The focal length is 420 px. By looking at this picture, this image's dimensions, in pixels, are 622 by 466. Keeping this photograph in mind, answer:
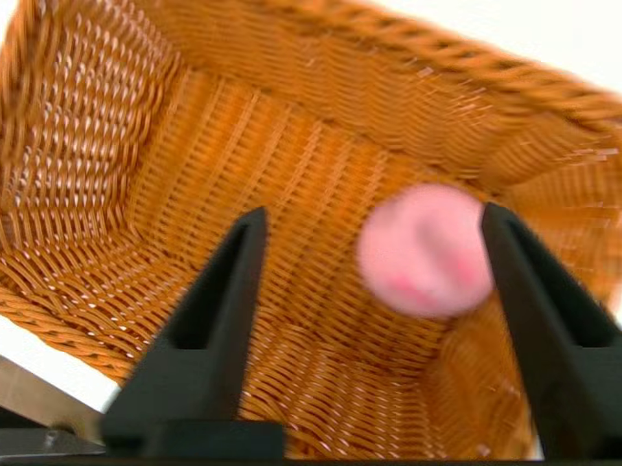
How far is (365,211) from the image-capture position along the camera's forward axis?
0.283 m

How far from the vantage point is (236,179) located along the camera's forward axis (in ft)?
1.003

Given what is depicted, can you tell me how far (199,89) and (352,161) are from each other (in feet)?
0.415

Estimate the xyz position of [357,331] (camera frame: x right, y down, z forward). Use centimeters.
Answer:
(3.2, 6.6, 28.1)

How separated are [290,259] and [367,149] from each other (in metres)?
0.093

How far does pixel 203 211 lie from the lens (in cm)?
31.0

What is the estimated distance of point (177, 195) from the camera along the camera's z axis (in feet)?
1.033

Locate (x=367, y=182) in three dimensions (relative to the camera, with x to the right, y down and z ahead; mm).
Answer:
(38, -34, 283)

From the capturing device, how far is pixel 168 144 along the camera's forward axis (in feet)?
1.032

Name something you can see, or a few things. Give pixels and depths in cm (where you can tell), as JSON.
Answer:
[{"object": "basket floor", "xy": [243, 193], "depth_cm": 30.3}, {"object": "peach", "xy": [424, 249]}]

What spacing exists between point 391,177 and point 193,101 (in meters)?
0.156

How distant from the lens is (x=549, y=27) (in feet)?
0.897

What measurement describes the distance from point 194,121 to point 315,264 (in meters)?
0.138

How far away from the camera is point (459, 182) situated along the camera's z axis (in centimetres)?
26.9

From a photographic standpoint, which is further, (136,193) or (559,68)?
(136,193)

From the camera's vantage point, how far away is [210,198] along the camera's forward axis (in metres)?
0.309
